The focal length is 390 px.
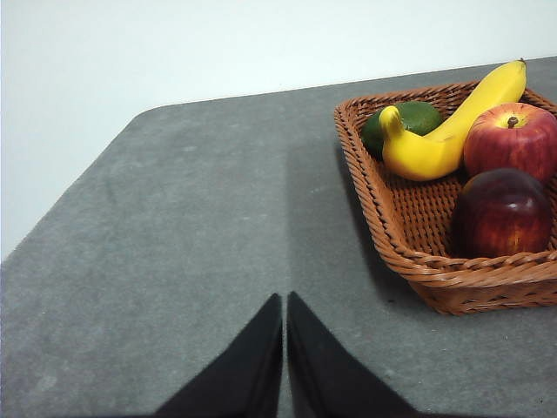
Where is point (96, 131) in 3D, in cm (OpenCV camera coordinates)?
(-35.2, -14.6, 74.0)

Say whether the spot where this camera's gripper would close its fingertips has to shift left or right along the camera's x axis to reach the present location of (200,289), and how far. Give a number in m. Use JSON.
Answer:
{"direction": "left", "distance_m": 0.066}

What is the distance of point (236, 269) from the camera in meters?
0.317

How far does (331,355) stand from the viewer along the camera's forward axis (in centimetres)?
8.4

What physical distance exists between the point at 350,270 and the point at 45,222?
1.062ft

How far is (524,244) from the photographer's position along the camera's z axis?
0.770 ft

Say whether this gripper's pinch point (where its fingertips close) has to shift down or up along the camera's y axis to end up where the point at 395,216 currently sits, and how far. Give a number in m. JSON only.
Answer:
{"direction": "up", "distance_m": 0.024}

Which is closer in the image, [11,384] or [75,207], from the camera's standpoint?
[11,384]

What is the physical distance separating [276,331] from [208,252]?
0.824 feet

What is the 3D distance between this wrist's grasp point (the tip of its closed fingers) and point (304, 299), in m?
0.163

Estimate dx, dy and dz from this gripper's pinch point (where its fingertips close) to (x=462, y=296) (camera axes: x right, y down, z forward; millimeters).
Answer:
(103, 21, 110)

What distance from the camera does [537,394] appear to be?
0.206 m

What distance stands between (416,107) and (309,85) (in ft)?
1.138

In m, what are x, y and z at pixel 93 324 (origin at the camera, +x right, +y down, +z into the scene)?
(-0.138, 0.083, 0.286)

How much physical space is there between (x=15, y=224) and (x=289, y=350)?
3.025 feet

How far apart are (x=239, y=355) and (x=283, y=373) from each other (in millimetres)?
164

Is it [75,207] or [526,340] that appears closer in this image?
[526,340]

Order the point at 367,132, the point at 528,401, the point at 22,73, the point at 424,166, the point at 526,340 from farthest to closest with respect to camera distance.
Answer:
1. the point at 22,73
2. the point at 367,132
3. the point at 424,166
4. the point at 526,340
5. the point at 528,401

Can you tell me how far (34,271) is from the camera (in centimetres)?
34.8

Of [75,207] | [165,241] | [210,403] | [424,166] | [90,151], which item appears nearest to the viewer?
[210,403]

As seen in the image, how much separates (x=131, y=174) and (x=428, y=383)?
0.407 metres

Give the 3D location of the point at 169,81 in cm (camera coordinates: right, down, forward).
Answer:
(-20.3, -22.4, 69.4)

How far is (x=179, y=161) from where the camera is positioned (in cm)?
50.7

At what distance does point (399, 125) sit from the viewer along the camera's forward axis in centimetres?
30.9

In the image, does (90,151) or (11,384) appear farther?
(90,151)

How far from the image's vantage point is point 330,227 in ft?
1.143

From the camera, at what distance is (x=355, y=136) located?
0.363 metres
